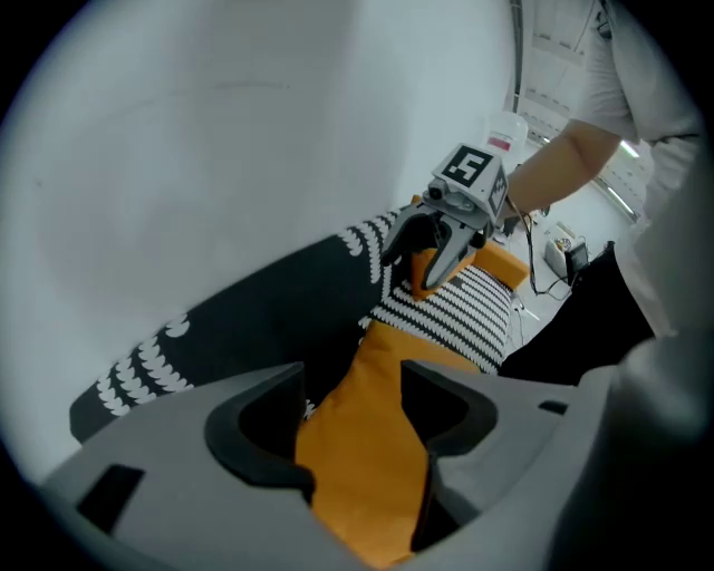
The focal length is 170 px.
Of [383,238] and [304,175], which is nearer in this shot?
[304,175]

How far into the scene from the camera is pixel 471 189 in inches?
6.24

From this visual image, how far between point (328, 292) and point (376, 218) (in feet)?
0.97

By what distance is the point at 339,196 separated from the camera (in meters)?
0.38

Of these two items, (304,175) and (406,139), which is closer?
(304,175)

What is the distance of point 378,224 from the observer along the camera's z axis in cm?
50.3

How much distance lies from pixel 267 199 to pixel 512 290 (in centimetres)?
119.9

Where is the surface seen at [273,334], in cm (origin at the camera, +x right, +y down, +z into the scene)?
(-17.9, 10.5, 33.2)

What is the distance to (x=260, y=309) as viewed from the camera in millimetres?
303

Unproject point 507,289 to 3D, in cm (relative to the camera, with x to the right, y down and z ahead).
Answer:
(86.1, 2.6, 79.2)

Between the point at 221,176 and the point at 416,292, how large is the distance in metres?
0.66

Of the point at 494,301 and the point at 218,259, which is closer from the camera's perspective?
the point at 218,259

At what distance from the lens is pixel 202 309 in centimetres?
23.1

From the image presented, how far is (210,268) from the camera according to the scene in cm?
23.2

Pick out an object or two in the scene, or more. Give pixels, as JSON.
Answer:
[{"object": "white wall", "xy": [223, 134]}]

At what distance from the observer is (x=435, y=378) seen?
6.7 cm

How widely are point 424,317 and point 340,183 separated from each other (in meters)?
0.53

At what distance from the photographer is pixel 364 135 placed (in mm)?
313
